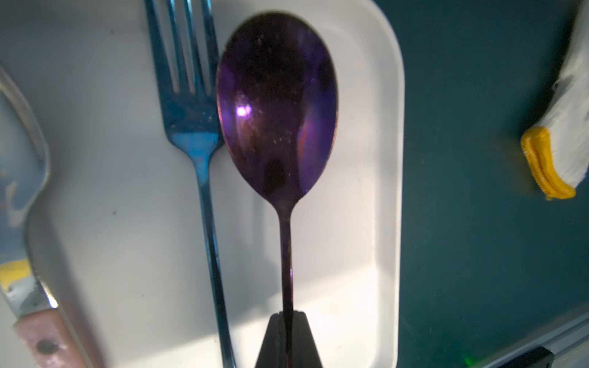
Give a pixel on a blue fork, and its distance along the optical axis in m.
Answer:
(191, 127), 0.080 m

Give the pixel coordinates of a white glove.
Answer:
[571, 143]

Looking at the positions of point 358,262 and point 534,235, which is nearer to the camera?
point 358,262

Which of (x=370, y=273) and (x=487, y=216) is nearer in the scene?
(x=370, y=273)

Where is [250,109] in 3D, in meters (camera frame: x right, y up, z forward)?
(-0.014, 0.028, 0.071)

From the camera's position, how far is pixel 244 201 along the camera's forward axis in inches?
3.84

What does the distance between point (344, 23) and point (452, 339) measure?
23.7 centimetres

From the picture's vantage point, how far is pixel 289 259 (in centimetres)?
8.8

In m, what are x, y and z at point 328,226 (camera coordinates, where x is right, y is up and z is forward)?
(0.021, -0.016, 0.114)

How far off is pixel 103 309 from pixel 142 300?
1.5 centimetres

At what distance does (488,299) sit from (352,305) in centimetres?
14.7

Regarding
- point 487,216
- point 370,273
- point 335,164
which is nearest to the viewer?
point 335,164

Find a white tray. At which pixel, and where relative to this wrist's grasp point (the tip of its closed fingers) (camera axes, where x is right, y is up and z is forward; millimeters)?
(367, 223), offset (45, 35, 27)

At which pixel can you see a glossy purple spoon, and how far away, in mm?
(276,105), 71 mm

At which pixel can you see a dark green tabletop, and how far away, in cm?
(478, 223), 15.6 cm

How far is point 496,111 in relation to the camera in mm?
137

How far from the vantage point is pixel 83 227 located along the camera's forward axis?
8.1 centimetres

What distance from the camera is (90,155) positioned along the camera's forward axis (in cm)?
7.7

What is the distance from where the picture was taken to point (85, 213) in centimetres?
8.0

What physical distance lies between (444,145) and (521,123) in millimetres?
72

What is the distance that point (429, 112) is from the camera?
0.121m

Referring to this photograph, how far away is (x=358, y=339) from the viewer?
0.141m
